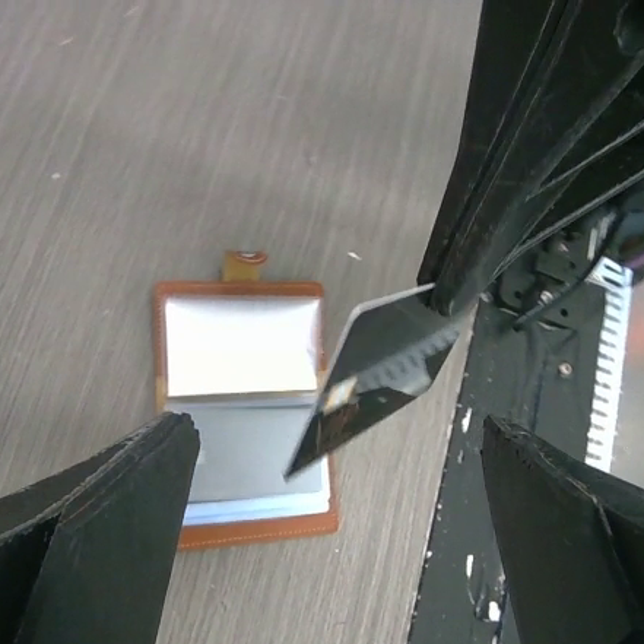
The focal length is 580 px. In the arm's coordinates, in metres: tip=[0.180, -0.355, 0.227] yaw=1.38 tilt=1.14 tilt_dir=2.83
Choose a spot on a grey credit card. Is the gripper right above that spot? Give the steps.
Grey credit card: at (395, 346)
Spot straight below the gripper: (335, 424)
Gap right in the image ~ 0.015 m
Gap up in the image ~ 0.021 m
Image right, in the arm's axes = (cos(yaw), sin(yaw)) = (cos(1.38), sin(1.38)) = (0.190, 0.982)
Image up, in the arm's axes = (-sin(yaw), cos(yaw)) = (-0.982, 0.190)
Move = gap right * image right + gap up * image up = 0.015 * (0.190, 0.982) + 0.021 * (-0.982, 0.190) = (-0.018, 0.019) m
New position = tip + move = (0.180, -0.355) + (-0.018, 0.019) = (0.162, -0.336) m
Distance to move = sqrt((-0.018)**2 + 0.019**2) = 0.026 m
Lined up (within 0.02 m)? 0.026 >= 0.02, so no
